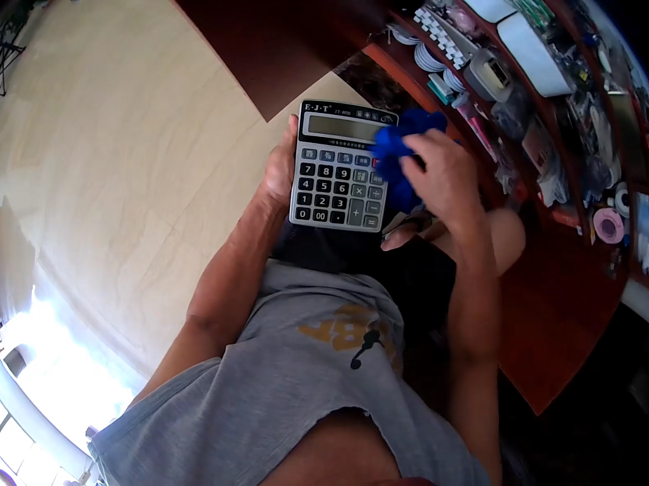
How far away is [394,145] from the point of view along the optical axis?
0.958ft

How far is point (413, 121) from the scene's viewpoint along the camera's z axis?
1.001 ft

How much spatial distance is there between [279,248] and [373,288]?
0.557 feet

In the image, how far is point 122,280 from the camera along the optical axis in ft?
2.667

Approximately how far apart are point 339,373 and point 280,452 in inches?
4.29

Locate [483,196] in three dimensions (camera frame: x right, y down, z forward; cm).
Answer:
(59.8, -17.7, 79.2)

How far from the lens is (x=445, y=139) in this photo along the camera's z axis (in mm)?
244

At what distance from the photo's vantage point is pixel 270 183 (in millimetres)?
322

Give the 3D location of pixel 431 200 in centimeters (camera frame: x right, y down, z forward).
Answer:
(12.3, -4.9, 26.7)

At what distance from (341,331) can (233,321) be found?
0.152 m

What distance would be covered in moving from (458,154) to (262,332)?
1.111 feet

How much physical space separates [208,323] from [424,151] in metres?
0.354

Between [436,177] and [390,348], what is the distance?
24.0cm

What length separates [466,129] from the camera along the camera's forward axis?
701mm

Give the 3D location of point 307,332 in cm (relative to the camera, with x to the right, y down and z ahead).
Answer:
(-2.1, 11.9, 31.8)

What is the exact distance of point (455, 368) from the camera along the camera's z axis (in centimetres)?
29.3

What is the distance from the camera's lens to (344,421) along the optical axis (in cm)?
18.4

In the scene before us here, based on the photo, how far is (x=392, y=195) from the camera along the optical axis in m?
0.346
